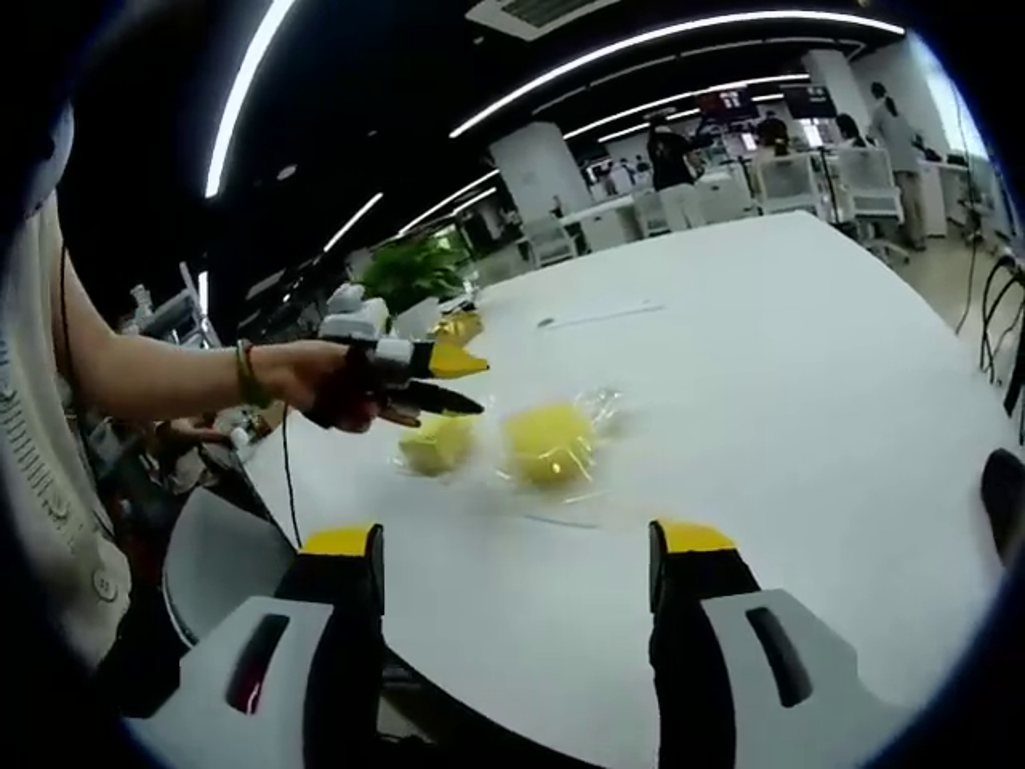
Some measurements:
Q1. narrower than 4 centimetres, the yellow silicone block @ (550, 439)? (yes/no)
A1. No

